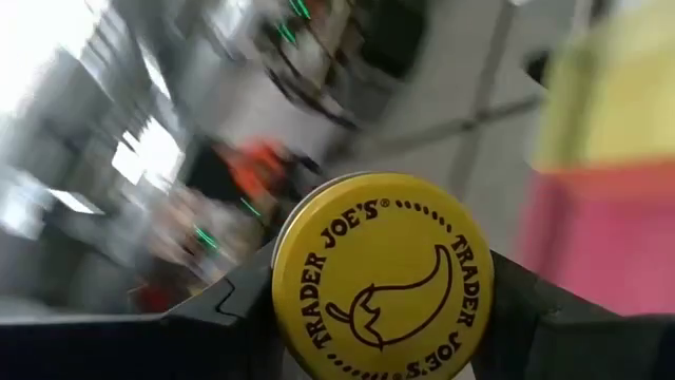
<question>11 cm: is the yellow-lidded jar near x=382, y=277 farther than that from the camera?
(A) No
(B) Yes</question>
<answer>(A) No</answer>
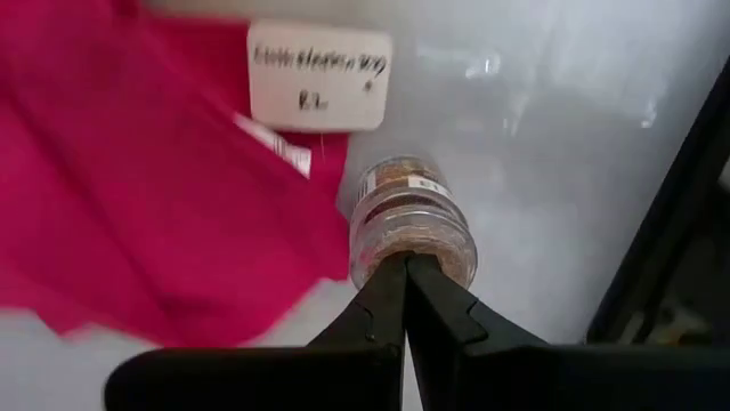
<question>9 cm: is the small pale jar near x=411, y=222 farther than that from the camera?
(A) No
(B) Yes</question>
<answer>(B) Yes</answer>
